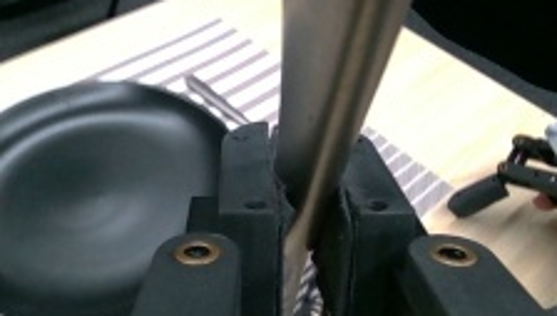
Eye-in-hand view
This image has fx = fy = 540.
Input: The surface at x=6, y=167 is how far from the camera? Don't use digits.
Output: Three hundred seventy-seven millimetres
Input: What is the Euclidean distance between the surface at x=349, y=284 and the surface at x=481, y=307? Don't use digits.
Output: Twenty-four millimetres
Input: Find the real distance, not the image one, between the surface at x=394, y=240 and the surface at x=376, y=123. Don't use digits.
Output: Three hundred eighty-seven millimetres
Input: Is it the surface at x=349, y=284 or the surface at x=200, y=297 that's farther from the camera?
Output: The surface at x=349, y=284
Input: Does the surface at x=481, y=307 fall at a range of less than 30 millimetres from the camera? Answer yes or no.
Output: No
